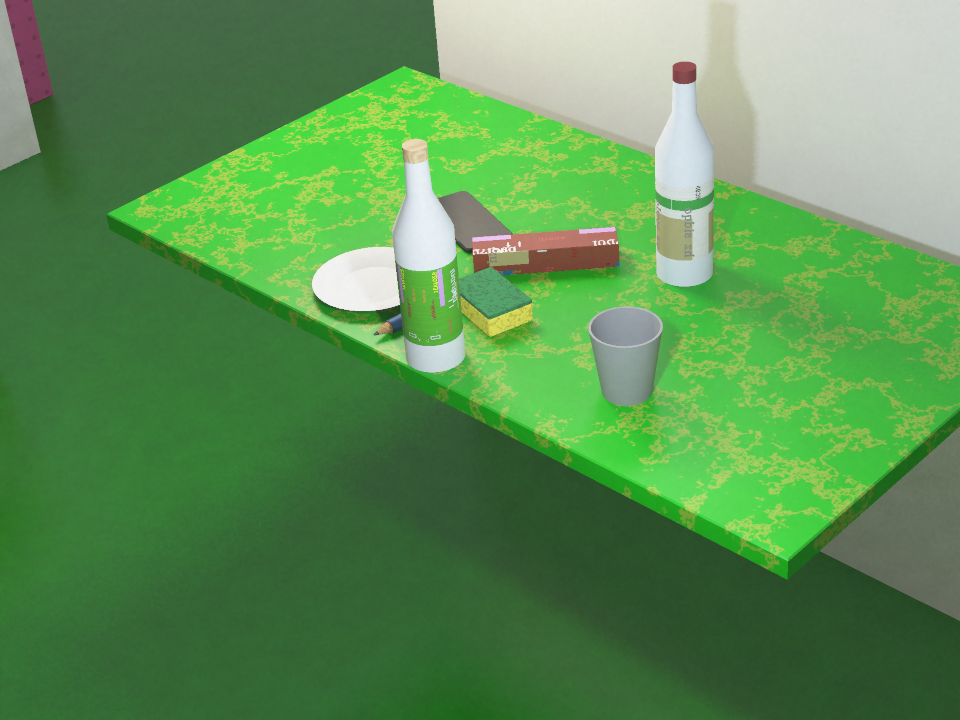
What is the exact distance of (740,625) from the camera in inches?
108.69

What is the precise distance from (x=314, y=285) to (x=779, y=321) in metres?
0.622

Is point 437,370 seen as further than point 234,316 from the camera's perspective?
No

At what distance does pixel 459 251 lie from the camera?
2.416 m

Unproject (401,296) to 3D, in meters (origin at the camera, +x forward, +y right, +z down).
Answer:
(2.137, -0.097, -0.078)

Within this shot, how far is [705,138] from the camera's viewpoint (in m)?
2.203

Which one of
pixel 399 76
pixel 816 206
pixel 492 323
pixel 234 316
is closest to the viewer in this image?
pixel 492 323

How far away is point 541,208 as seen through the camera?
2499 millimetres

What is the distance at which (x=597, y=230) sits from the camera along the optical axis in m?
2.366

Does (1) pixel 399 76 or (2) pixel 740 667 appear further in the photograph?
(1) pixel 399 76

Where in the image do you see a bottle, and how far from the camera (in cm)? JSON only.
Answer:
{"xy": [427, 270], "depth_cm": 209.3}

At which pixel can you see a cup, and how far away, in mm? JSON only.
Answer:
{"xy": [626, 353], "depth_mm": 2034}

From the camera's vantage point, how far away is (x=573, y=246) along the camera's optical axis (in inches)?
91.94

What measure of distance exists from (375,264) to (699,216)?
1.498 feet

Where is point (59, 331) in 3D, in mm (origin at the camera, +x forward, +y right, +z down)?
(3616, -878, -60)

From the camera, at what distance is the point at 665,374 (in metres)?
2.140

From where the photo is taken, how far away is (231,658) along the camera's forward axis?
2779 millimetres

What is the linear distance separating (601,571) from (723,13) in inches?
37.33

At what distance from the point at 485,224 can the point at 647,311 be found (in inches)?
17.21
